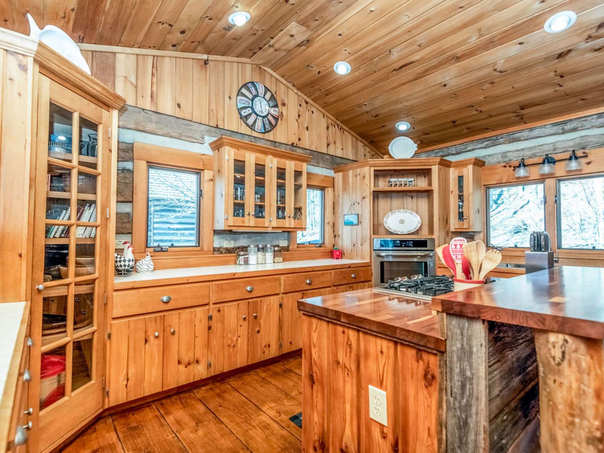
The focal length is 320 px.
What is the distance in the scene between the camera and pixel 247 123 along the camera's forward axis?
343 cm

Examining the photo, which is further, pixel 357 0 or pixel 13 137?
pixel 357 0

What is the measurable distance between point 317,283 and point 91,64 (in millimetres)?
2748

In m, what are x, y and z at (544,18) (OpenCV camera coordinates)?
(1.87, -1.61, 2.51)

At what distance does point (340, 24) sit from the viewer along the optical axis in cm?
284

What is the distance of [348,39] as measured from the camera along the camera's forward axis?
299 centimetres

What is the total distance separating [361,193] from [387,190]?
12.9 inches

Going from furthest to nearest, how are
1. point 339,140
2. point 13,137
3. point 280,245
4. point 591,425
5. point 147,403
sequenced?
point 339,140 → point 280,245 → point 147,403 → point 13,137 → point 591,425

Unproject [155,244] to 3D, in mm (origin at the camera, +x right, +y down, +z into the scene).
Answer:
(-1324, 160, 2804)

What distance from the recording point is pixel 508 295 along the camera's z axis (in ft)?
3.20

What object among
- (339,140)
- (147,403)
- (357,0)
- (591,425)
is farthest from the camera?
(339,140)

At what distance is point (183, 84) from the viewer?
2960 mm

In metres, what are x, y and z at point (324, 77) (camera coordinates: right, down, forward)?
(0.25, -1.69, 3.60)

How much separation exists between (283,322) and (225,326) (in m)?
0.61

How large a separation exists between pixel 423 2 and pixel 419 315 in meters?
2.54

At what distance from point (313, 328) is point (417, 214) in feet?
10.4

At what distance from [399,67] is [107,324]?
3.43 m

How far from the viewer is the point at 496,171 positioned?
406 cm

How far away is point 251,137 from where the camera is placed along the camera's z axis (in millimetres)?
3470

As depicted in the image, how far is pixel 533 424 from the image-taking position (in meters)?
1.20

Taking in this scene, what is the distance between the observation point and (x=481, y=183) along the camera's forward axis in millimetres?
4167

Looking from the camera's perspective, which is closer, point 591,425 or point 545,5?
point 591,425
